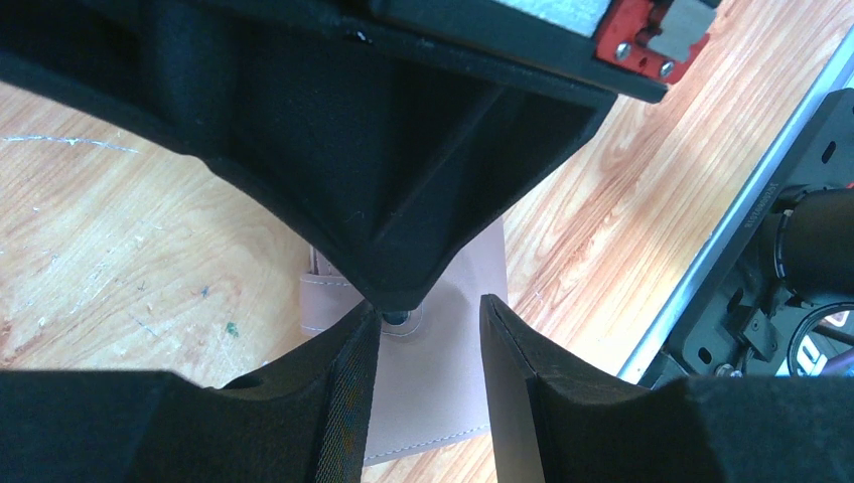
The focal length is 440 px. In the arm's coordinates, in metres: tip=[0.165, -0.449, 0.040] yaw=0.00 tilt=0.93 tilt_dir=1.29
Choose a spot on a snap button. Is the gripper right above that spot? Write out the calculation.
Snap button: at (399, 323)
Going straight down, the gripper lands at: (407, 291)
Offset right in the image ≈ -0.004 m
Offset up in the image ≈ -0.012 m
Image right, in the arm's axes = (cos(yaw), sin(yaw)) = (cos(0.00), sin(0.00)) = (1.000, 0.000)
Image up, in the arm's axes = (-sin(yaw), cos(yaw)) = (0.000, 1.000)
Move = offset right × image right + offset up × image up = -0.004 × (1.000, 0.000) + (-0.012) × (0.000, 1.000) = (-0.004, -0.012) m
New position = tip + move = (0.165, -0.449) + (-0.004, -0.012) = (0.161, -0.461) m
Length of the move = √((-0.004)² + (-0.012)²) = 0.013 m
Lined up (within 0.02 m)? 0.013 < 0.02, so yes
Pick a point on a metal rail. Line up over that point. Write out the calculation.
Metal rail: at (725, 252)
Going straight down, the gripper lands at: (407, 291)
Offset right in the image ≈ 0.180 m
Offset up in the image ≈ 0.018 m
Image right, in the arm's axes = (cos(yaw), sin(yaw)) = (cos(0.00), sin(0.00)) = (1.000, 0.000)
Image up, in the arm's axes = (-sin(yaw), cos(yaw)) = (0.000, 1.000)
Move = offset right × image right + offset up × image up = 0.180 × (1.000, 0.000) + 0.018 × (0.000, 1.000) = (0.180, 0.018) m
New position = tip + move = (0.165, -0.449) + (0.180, 0.018) = (0.345, -0.431) m
Length of the move = √(0.180² + 0.018²) = 0.181 m
Lined up before the move (within 0.02 m)? 0.181 ≥ 0.02, so no
